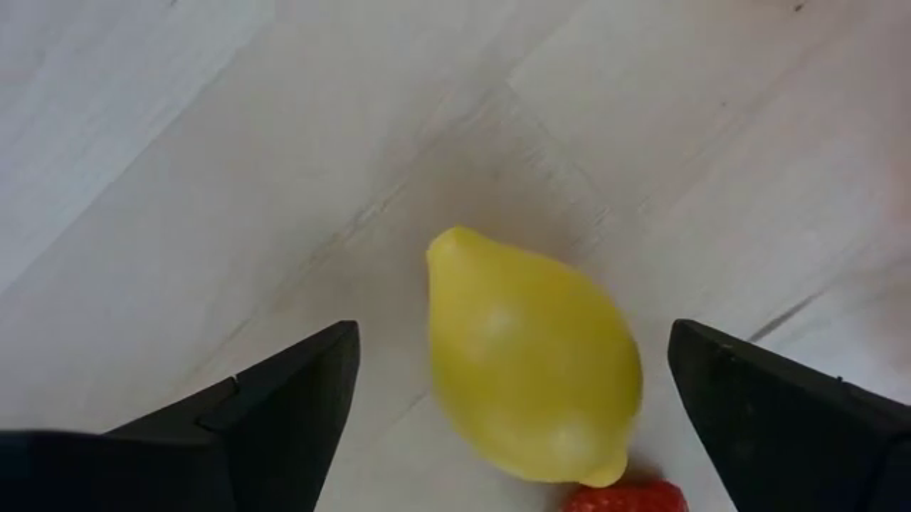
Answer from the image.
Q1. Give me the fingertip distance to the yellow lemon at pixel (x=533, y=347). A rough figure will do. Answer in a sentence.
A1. The gap between the jaw tips and the yellow lemon at pixel (x=533, y=347) is about 3 cm.

